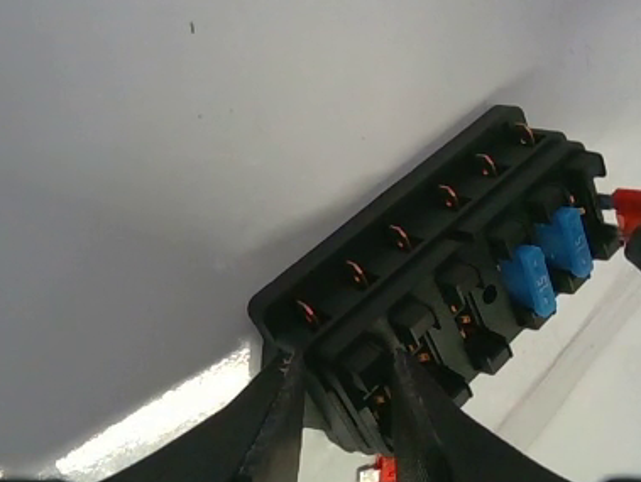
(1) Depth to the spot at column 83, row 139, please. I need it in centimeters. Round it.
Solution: It's roughly 13 cm from the lens.
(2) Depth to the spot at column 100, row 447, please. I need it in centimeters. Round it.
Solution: It's roughly 14 cm from the lens.
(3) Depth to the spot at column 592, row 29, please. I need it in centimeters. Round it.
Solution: It's roughly 20 cm from the lens.
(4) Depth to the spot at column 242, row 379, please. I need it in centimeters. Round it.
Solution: It's roughly 16 cm from the lens.
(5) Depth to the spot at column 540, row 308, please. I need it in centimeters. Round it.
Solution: It's roughly 16 cm from the lens.
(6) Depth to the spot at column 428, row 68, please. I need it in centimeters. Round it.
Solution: It's roughly 17 cm from the lens.
